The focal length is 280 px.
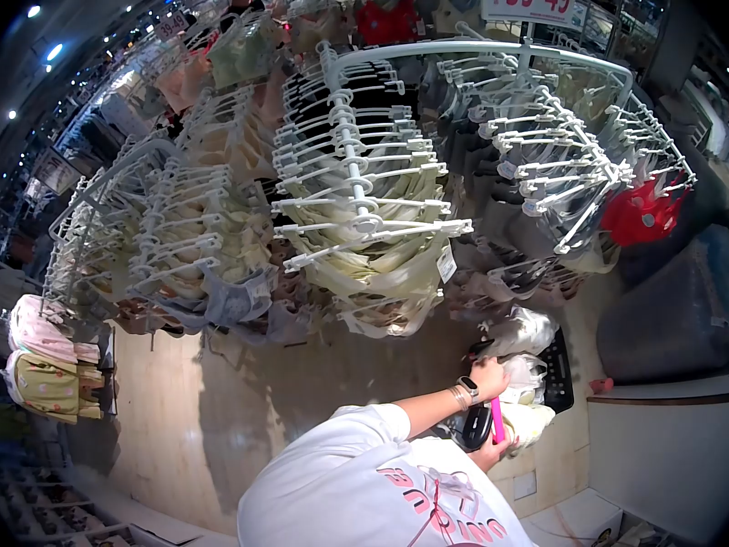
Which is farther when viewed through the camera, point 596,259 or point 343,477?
point 596,259

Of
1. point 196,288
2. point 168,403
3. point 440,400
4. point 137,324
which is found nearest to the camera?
point 440,400

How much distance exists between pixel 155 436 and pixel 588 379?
292.9 cm

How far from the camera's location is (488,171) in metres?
0.498

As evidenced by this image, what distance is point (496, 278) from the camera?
0.677 m

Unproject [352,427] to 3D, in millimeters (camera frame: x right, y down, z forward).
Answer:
(-17, 217, 354)

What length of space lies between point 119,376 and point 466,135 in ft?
9.834

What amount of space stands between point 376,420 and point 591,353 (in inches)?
61.49

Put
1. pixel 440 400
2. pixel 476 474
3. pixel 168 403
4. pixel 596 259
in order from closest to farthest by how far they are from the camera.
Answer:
pixel 476 474, pixel 440 400, pixel 596 259, pixel 168 403

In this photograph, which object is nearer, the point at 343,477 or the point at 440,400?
the point at 343,477

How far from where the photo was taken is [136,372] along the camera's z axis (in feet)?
5.595

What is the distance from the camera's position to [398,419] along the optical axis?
0.418 metres

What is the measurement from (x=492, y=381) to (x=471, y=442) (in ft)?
0.479

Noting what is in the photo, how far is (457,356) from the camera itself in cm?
136.4

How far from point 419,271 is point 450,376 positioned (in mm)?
1127

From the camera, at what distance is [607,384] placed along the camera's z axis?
3.367ft

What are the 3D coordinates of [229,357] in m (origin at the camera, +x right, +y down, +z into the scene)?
(-0.847, 0.517, 1.556)

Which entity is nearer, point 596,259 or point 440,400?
point 440,400

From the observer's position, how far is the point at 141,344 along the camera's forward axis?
1.734 m

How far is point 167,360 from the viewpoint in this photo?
1642mm

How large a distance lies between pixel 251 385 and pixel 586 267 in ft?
5.867

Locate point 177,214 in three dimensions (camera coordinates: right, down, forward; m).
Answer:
(-0.477, -0.155, 0.590)

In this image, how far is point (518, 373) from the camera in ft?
3.036
